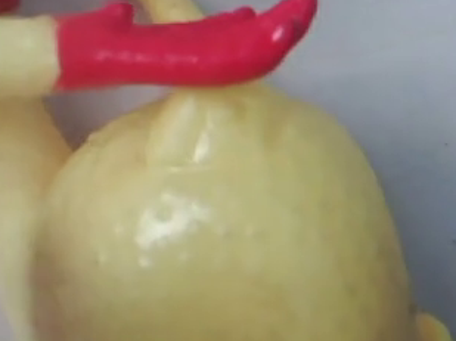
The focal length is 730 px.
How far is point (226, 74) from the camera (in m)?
0.128
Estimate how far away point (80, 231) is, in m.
0.139
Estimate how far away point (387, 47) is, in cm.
25.6
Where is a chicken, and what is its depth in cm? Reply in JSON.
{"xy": [216, 318], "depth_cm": 13.0}
